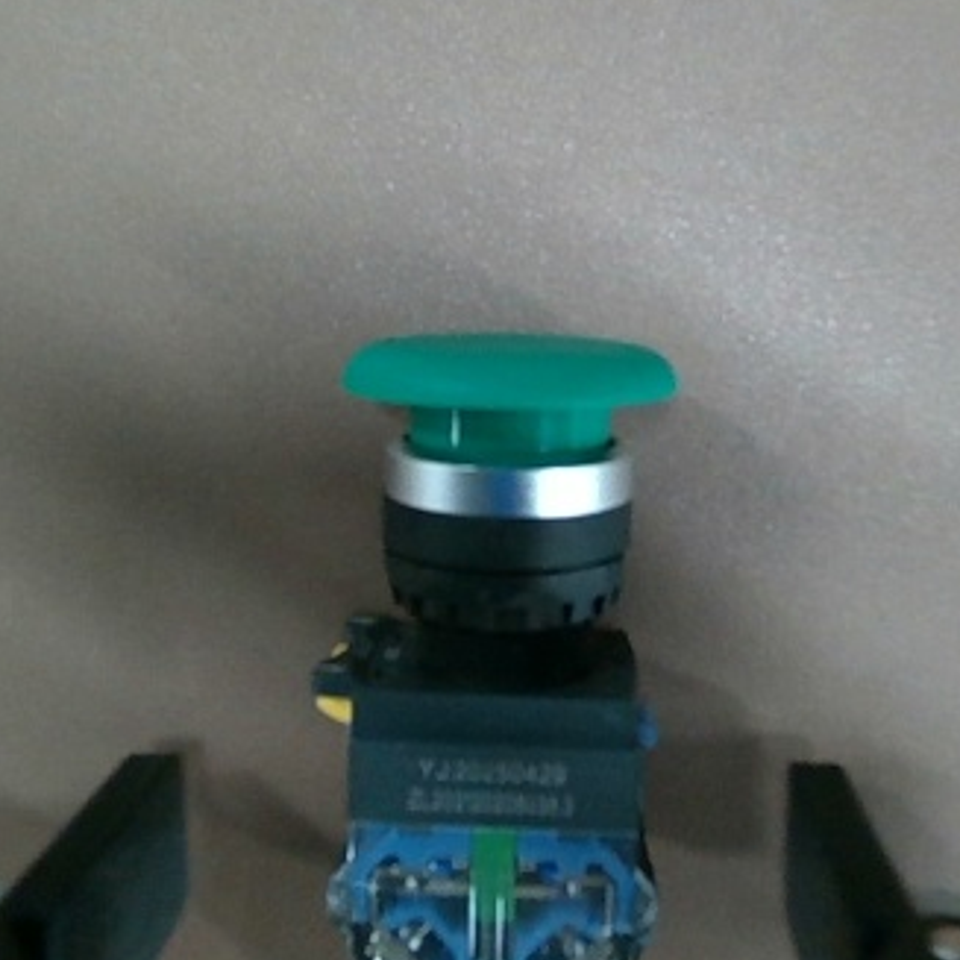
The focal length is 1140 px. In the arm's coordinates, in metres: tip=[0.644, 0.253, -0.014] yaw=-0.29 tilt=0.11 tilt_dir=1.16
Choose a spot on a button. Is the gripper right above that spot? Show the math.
Button: at (497, 676)
Where the gripper would land: (496, 799)
Gap right in the image ≈ 0.002 m
Gap up in the image ≈ 0.027 m
Image right, in the arm's axes = (cos(yaw), sin(yaw)) = (cos(-0.29), sin(-0.29)) = (0.958, -0.286)
Image up, in the arm's axes = (-sin(yaw), cos(yaw)) = (0.286, 0.958)
Move = gap right × image right + gap up × image up = 0.002 × (0.958, -0.286) + 0.027 × (0.286, 0.958) = (0.010, 0.025) m
Target = tip + move = (0.644, 0.253) + (0.010, 0.025) = (0.654, 0.278) m
Distance to move = √(0.010² + 0.025²) = 0.027 m
Lined up (within 0.02 m)? 0.027 ≥ 0.02, so no
